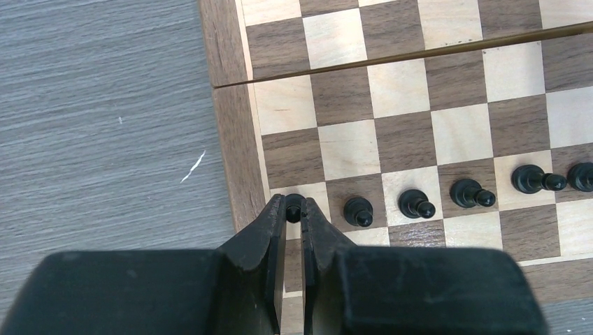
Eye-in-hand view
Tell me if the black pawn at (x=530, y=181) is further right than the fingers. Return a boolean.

True

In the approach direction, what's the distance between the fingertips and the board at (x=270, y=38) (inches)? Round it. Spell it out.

Three inches.

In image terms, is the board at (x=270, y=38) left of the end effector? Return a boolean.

True

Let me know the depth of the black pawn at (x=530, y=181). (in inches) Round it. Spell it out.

Six inches.

